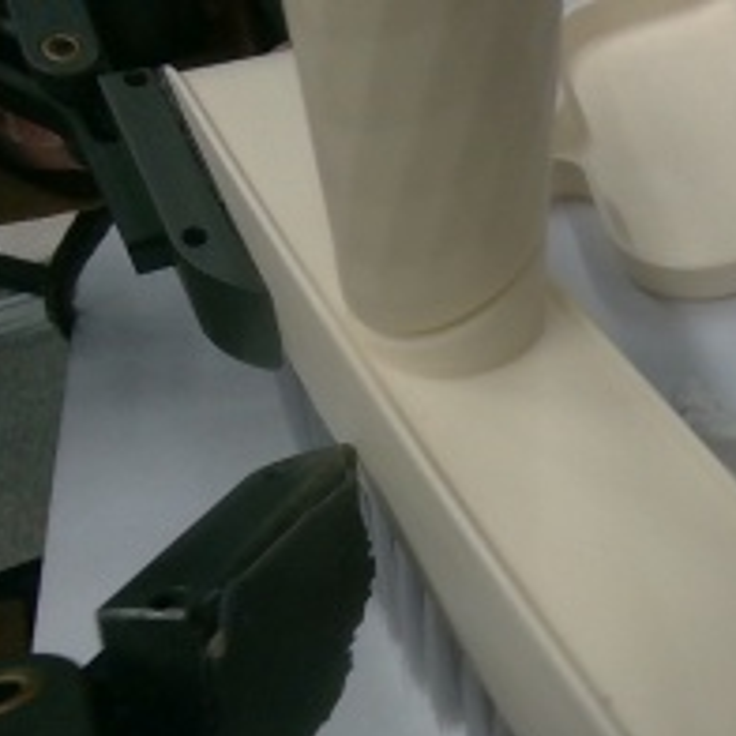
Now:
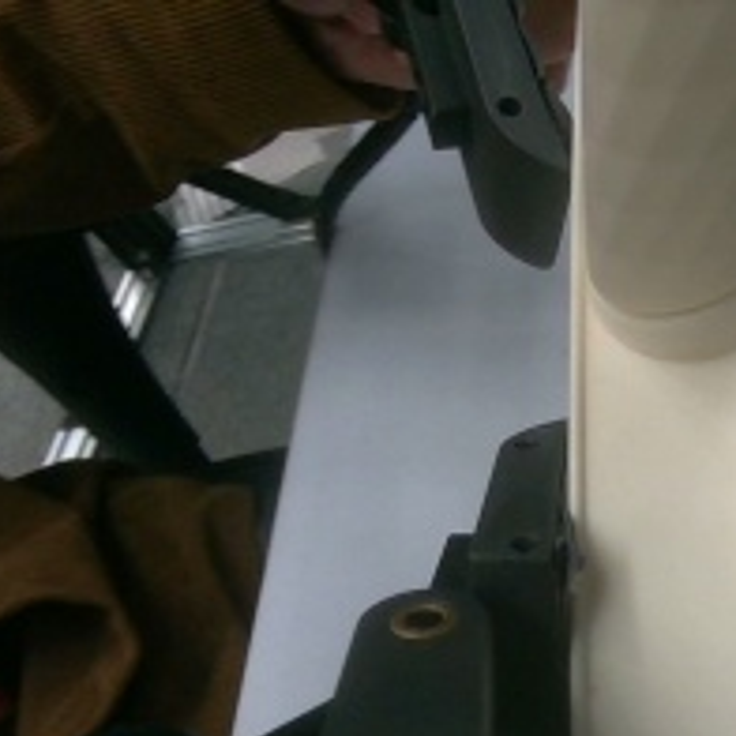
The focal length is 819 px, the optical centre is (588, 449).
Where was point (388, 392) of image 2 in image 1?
[149, 478]
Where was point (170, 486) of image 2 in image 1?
out of view
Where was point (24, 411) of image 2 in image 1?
out of view
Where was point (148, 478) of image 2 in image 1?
out of view
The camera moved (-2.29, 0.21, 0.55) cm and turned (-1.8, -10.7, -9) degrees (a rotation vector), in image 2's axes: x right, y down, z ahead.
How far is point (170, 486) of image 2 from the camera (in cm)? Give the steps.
Same point in image 1: out of view, so can't triangulate
Depth by eye ≈ 40.2 cm
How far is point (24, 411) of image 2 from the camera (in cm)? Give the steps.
Same point in image 1: out of view, so can't triangulate
Depth by eye ≈ 136.4 cm
